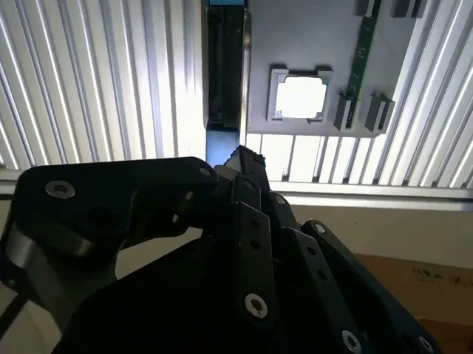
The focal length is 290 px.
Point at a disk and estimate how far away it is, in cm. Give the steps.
Position in the image: (224, 74)
Edge pixels: (208, 68), (241, 68)
Size in pixels = 241 - 208 = 33 px
Physical size: about 1.9 cm
Distance from the camera = focal length * physical size / size in pixels = 290 * 1.9 / 33 = 16.7 cm
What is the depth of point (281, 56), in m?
0.292
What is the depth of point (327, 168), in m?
0.369
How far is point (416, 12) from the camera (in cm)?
25.6
